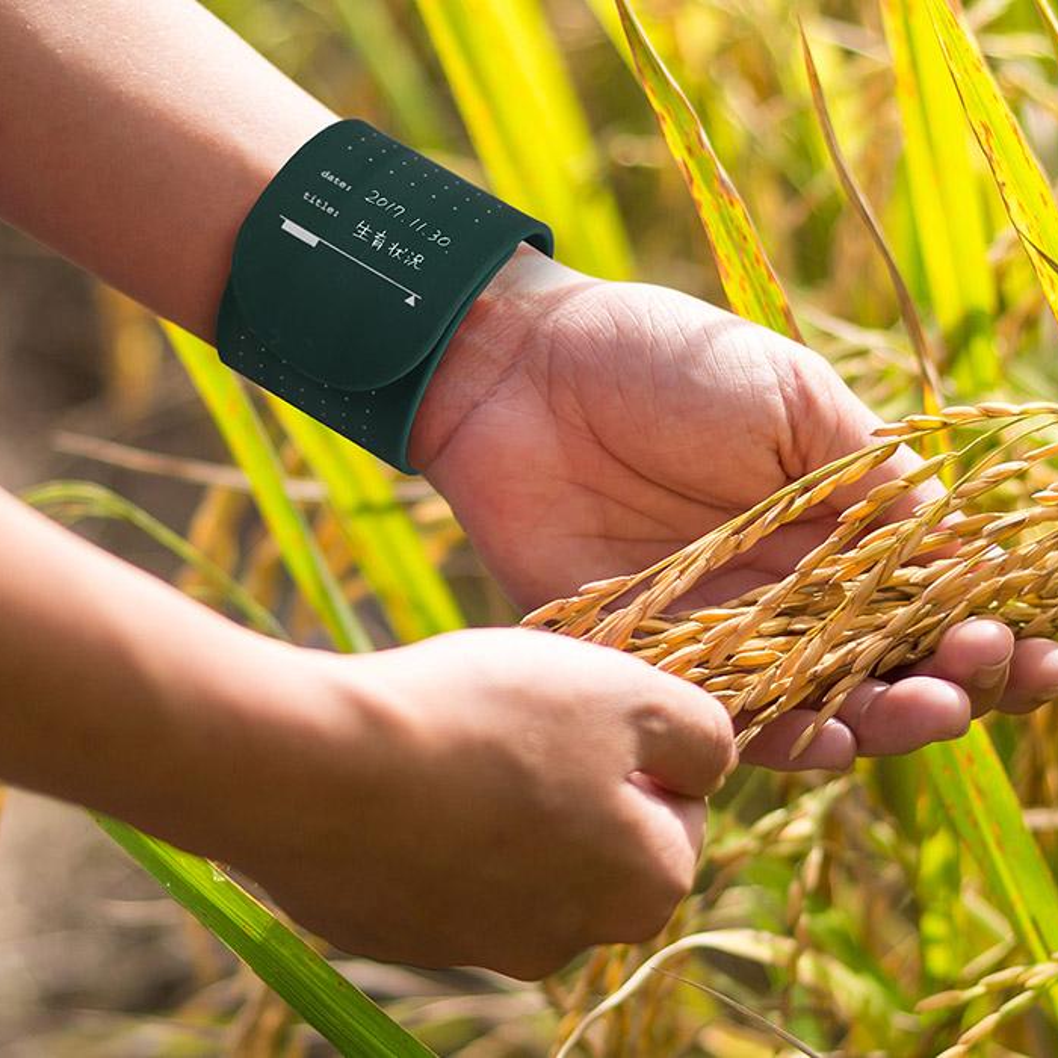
Which one's further back, the green wristband or the point at (67, 569)?
The green wristband
quick q: the point at (114, 103) under 29 cm from the cam? (yes/no)
No
Is the gap between the camera and the point at (381, 360) smaller than 23 cm? (yes/no)
No
How far apart, point to point, are the point at (535, 467) and the green wristband near (361, 280) in centimeters? A rough figure will do.
6 cm
Depth of the point at (535, 467) from the viewer in centimeters? A rough figure will do.
38 cm
